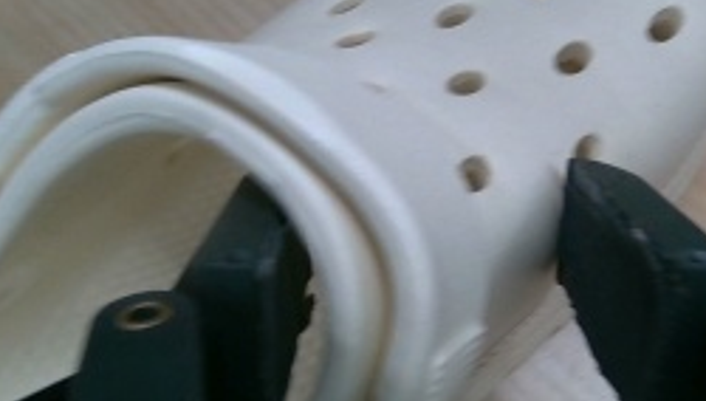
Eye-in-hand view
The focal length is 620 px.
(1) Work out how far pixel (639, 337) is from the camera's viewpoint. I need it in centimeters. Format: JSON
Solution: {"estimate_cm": 7.3}
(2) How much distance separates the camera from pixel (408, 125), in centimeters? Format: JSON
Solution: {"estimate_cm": 9.0}
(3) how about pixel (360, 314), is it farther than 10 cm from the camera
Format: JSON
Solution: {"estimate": false}
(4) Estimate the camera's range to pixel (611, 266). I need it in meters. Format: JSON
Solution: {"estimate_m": 0.079}
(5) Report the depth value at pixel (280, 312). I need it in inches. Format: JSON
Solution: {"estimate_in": 2.9}
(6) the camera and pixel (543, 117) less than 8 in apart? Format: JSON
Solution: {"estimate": true}
